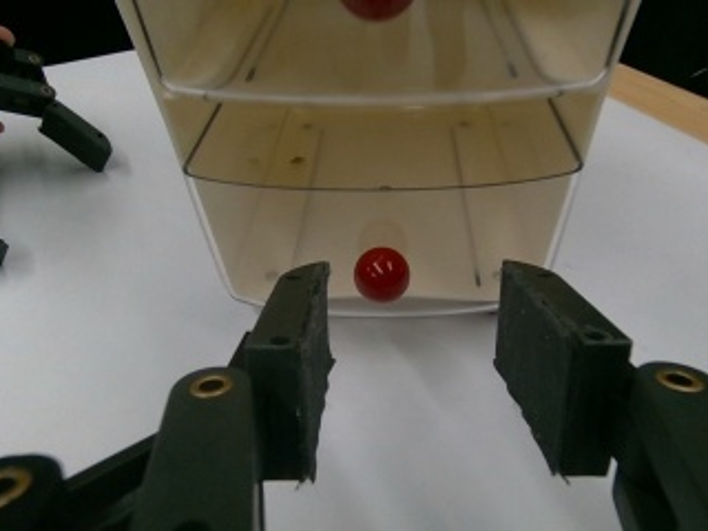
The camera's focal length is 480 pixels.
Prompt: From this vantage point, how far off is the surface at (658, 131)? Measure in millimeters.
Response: roughly 304 mm

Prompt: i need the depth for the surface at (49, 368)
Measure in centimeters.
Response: roughly 20.0 cm

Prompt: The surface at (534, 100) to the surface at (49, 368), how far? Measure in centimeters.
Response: roughly 20.7 cm

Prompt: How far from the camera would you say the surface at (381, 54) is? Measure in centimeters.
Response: roughly 12.3 cm

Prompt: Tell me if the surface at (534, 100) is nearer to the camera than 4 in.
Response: no

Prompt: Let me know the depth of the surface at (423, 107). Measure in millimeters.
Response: roughly 134 mm

